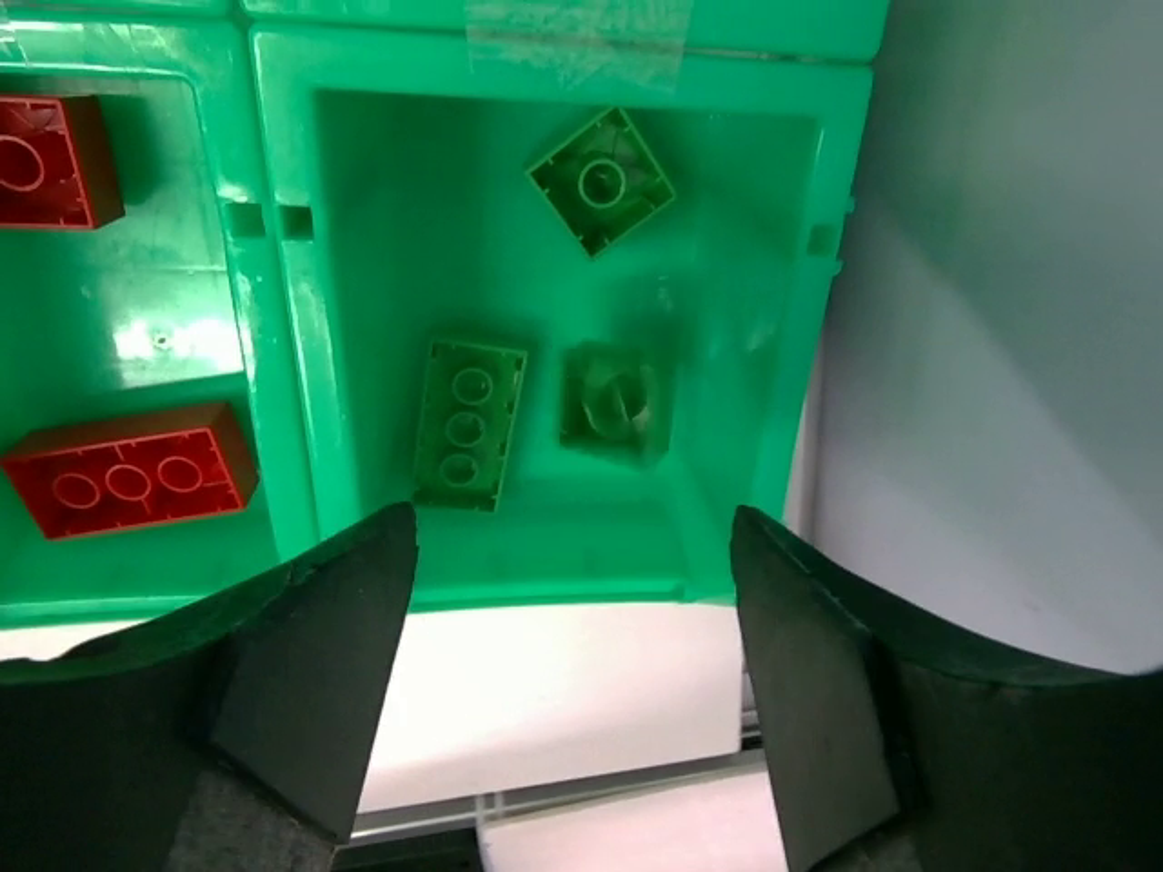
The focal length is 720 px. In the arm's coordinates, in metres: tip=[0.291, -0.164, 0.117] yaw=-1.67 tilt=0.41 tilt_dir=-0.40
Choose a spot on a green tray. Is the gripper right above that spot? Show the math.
Green tray: at (418, 231)
Where the gripper would land: (543, 342)
Offset right in the image ≈ -0.037 m
Offset up in the image ≈ 0.039 m
Image right, in the arm's axes = (cos(yaw), sin(yaw)) = (cos(-1.67), sin(-1.67)) = (-0.099, -0.995)
Image up, in the arm's axes = (-sin(yaw), cos(yaw)) = (0.995, -0.099)
Move = offset right × image right + offset up × image up = -0.037 × (-0.099, -0.995) + 0.039 × (0.995, -0.099) = (0.042, 0.033) m
Target = tip + move = (0.291, -0.164) + (0.042, 0.033) = (0.333, -0.131) m
Distance to move = √(0.042² + 0.033²) = 0.053 m
Lined up (within 0.02 m)? 0.053 ≥ 0.02, so no
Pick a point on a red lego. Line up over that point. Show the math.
Red lego: at (159, 467)
Where the gripper would land: (543, 342)
Offset right in the image ≈ -0.124 m
Offset up in the image ≈ -0.028 m
Image right, in the arm's axes = (cos(yaw), sin(yaw)) = (cos(-1.67), sin(-1.67)) = (-0.099, -0.995)
Image up, in the arm's axes = (-sin(yaw), cos(yaw)) = (0.995, -0.099)
Move = offset right × image right + offset up × image up = -0.124 × (-0.099, -0.995) + (-0.028) × (0.995, -0.099) = (-0.016, 0.126) m
Target = tip + move = (0.291, -0.164) + (-0.016, 0.126) = (0.275, -0.038) m
Distance to move = √((-0.016)² + 0.126²) = 0.127 m
Lined up already (within 0.02 m)? 0.127 ≥ 0.02, so no
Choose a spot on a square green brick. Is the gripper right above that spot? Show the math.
Square green brick: at (600, 180)
Where the gripper would land: (543, 342)
Offset right in the image ≈ 0.017 m
Offset up in the image ≈ 0.055 m
Image right, in the arm's axes = (cos(yaw), sin(yaw)) = (cos(-1.67), sin(-1.67)) = (-0.099, -0.995)
Image up, in the arm's axes = (-sin(yaw), cos(yaw)) = (0.995, -0.099)
Move = offset right × image right + offset up × image up = 0.017 × (-0.099, -0.995) + 0.055 × (0.995, -0.099) = (0.053, -0.022) m
Target = tip + move = (0.291, -0.164) + (0.053, -0.022) = (0.344, -0.186) m
Distance to move = √(0.053² + (-0.022)²) = 0.057 m
Lined up (within 0.02 m)? 0.057 ≥ 0.02, so no
